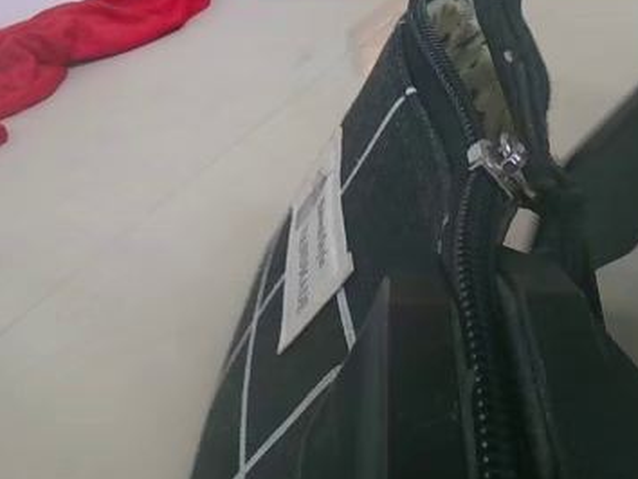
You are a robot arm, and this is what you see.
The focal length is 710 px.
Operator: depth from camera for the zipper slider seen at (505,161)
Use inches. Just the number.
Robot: 3.9
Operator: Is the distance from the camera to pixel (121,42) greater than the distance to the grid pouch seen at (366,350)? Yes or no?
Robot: Yes
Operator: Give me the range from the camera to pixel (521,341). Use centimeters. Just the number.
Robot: 6.9
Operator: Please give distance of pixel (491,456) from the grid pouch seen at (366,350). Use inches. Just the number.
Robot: 0.7
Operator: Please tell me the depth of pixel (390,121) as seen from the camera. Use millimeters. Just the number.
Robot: 139
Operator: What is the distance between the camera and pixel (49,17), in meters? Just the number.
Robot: 0.610
